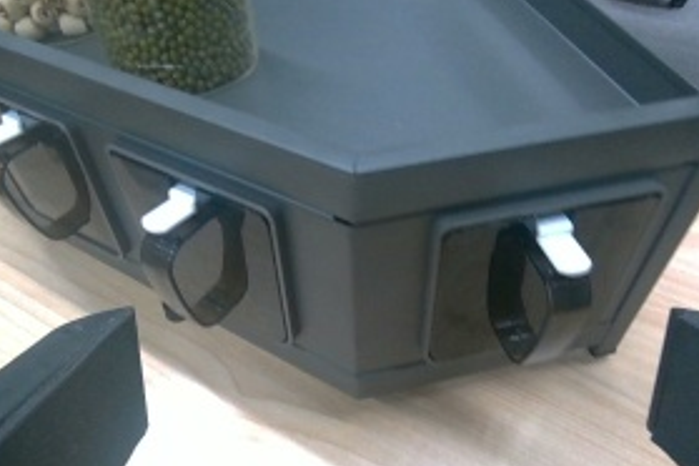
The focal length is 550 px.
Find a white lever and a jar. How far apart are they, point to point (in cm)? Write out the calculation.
White lever: at (552, 226), depth ~ 17.0 cm
Jar: at (176, 33), depth ~ 18.7 cm
Offset in the image plane ~ 14.1 cm
Depth offset = 18.7 - 17.0 = 1.7 cm
Distance = sqrt(offset in the image plane**2 + depth offset**2) = sqrt(14.1**2 + 1.7**2) = 14.2 cm
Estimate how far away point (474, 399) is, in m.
0.262
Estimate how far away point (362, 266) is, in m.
0.174
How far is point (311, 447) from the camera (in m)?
0.251
